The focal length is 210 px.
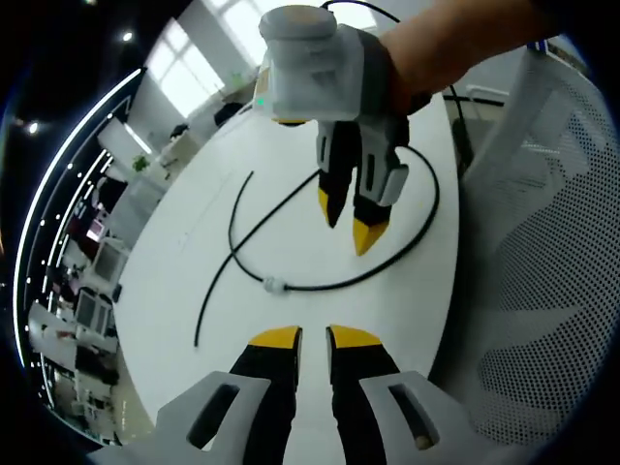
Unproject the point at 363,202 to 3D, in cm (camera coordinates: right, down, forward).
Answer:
(3.9, -2.5, 15.6)

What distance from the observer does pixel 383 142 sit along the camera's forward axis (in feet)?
0.377

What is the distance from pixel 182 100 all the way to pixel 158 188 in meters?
2.897

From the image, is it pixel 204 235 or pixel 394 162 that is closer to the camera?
pixel 394 162

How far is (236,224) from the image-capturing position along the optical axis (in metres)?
0.405

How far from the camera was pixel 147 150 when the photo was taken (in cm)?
359.3

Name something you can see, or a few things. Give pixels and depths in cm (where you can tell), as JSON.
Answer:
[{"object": "gland", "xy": [272, 285], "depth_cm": 28.2}, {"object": "white mesh chair", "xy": [542, 292]}]

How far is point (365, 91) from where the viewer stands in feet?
0.283

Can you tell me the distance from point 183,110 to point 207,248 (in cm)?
400.8

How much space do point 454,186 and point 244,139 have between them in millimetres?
710

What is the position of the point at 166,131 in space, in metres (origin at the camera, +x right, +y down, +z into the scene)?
(-3.348, -2.357, 3.325)

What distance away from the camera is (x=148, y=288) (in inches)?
18.12

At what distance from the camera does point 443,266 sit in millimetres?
201

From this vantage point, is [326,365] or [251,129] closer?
[326,365]

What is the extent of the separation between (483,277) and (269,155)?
531mm

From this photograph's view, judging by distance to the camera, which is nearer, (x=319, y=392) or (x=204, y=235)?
(x=319, y=392)

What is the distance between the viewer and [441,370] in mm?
144

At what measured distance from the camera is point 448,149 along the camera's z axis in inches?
11.13
